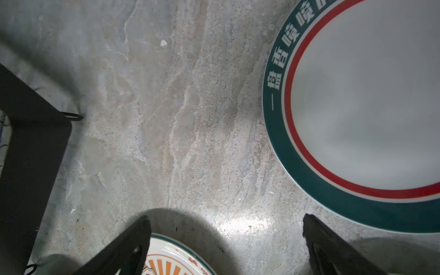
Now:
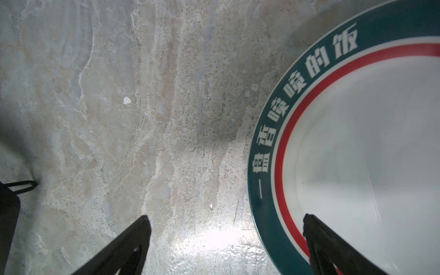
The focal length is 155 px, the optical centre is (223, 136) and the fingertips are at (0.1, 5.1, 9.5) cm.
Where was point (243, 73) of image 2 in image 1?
[262, 15]
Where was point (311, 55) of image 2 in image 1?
out of view
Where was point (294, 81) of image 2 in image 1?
[304, 11]
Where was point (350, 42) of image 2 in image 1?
out of view
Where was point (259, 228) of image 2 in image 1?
[271, 132]
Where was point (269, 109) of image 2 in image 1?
[283, 33]
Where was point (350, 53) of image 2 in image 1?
out of view
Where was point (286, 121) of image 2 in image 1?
[297, 47]
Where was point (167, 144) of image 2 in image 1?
[195, 79]
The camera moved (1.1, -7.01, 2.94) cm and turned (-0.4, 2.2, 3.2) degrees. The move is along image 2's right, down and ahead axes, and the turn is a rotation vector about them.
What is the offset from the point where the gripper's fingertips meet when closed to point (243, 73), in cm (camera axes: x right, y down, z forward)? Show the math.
Match in image 1: (262, 15)
Lens distortion: small, but non-square pixels can throw off triangulation
Depth by eye ≈ 13.2 cm
Right of the camera ≈ 1.7 cm
Down from the camera ≈ -5.0 cm
Offset = (right, down, depth) − fingertips = (1.7, -5.0, 13.2) − (0.1, 5.1, 9.5) = (1.6, -10.1, 3.7) cm
Would closing now pinch that exact spot? no
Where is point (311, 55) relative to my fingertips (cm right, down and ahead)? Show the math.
Match in image 1: out of view, so can't triangulate
Depth by eye ≈ 10.2 cm
Right of the camera ≈ 5.8 cm
Down from the camera ≈ -5.0 cm
Offset = (right, down, depth) − fingertips = (5.8, -5.0, 10.2) − (0.1, 5.1, 9.5) = (5.7, -10.1, 0.7) cm
Would closing now pinch that exact spot? no
